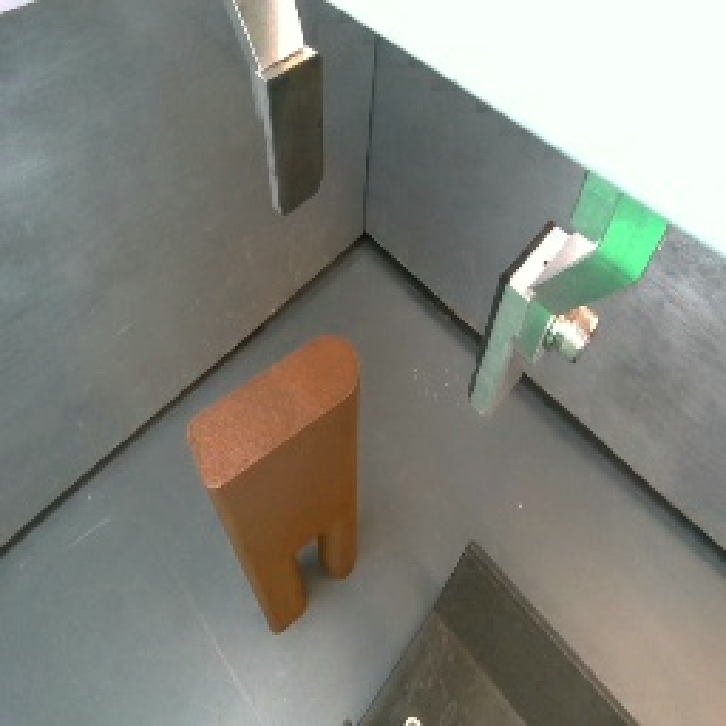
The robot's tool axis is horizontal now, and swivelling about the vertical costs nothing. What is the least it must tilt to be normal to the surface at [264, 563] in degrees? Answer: 0
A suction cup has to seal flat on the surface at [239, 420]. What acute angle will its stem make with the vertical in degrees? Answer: 4
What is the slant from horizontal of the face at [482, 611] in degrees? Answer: 50
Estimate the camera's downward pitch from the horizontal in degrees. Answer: 53
